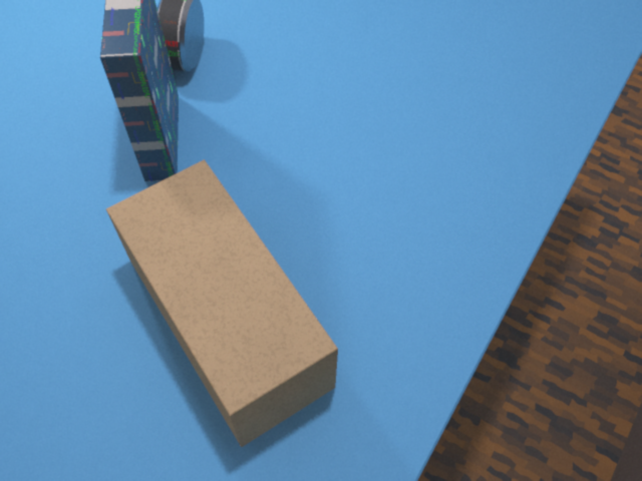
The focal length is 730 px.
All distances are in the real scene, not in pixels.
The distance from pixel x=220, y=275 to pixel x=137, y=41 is 211 mm.
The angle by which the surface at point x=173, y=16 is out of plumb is 67 deg.
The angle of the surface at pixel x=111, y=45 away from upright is 90 deg.
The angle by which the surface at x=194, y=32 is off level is 90 deg.
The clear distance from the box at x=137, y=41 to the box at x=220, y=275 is 61 mm.
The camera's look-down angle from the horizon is 60 deg.
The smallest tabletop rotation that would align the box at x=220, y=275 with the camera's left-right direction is 57 deg.
